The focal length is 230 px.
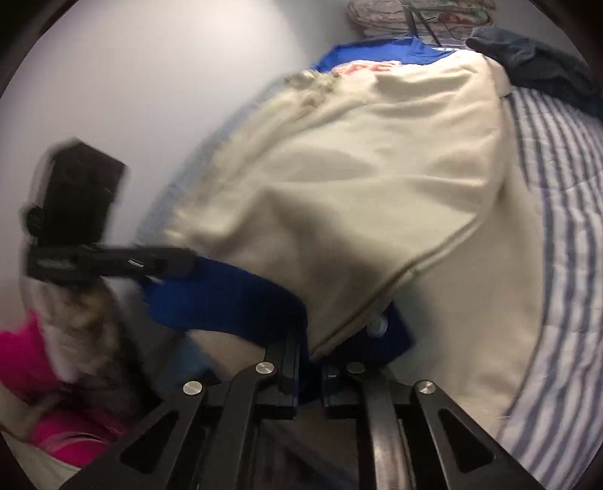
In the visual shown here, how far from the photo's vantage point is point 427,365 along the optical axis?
0.100 metres

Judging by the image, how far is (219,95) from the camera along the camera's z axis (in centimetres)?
56.9

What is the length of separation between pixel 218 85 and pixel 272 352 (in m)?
0.785

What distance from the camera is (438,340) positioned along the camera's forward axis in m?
0.105

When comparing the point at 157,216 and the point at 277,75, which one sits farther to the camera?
the point at 277,75

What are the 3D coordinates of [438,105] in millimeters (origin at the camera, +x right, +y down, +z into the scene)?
(138, -150, 163)

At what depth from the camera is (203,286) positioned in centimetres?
12.1

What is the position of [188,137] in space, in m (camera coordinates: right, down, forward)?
(-0.324, -0.348, 0.554)

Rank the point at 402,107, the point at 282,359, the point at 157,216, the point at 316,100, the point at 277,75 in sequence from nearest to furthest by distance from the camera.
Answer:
the point at 282,359
the point at 402,107
the point at 316,100
the point at 157,216
the point at 277,75

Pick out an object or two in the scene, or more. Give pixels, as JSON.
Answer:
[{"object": "white snap button", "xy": [377, 326]}]

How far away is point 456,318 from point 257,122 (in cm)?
35.6

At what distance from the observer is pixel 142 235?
0.497m

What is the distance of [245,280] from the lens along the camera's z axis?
0.387ft

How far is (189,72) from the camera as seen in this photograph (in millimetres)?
477

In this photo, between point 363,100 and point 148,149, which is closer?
point 363,100

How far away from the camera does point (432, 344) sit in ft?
0.349

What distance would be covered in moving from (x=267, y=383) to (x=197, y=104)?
29.30 inches

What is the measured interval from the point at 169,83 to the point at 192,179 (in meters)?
0.384
